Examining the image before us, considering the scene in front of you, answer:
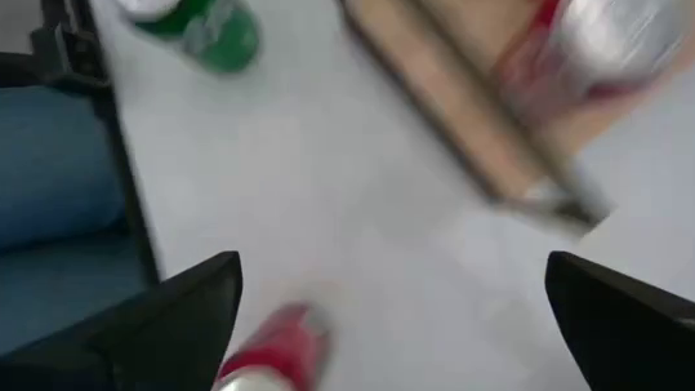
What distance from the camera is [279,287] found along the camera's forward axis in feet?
1.213

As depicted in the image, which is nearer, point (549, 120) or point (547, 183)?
point (549, 120)

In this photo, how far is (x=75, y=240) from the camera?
0.516 m

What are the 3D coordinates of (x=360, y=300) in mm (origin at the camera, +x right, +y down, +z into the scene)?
(11, 90, 361)

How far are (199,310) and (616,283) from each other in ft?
0.272

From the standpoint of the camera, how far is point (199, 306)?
8.3 cm

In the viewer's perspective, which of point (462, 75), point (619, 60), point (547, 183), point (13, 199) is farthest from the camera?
point (13, 199)

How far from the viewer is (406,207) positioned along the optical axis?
353mm

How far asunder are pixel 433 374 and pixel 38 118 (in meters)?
0.487

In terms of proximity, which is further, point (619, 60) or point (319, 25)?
point (319, 25)

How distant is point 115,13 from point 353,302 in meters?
0.331

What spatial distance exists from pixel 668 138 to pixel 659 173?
28 millimetres

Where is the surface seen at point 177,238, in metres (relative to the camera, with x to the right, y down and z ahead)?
(-0.153, 0.038, 0.380)

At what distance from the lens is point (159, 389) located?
71mm

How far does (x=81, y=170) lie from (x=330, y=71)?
317mm

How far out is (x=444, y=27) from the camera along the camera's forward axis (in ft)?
0.961

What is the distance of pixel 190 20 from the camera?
0.262 m

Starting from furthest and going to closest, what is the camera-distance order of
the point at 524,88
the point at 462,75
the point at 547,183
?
1. the point at 547,183
2. the point at 462,75
3. the point at 524,88

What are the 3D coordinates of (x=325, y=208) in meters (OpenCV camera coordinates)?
(-0.019, 0.011, 0.361)

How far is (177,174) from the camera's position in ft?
1.237

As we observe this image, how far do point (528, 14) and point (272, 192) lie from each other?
241 millimetres

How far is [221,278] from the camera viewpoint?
91mm

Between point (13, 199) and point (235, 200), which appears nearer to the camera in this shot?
point (235, 200)
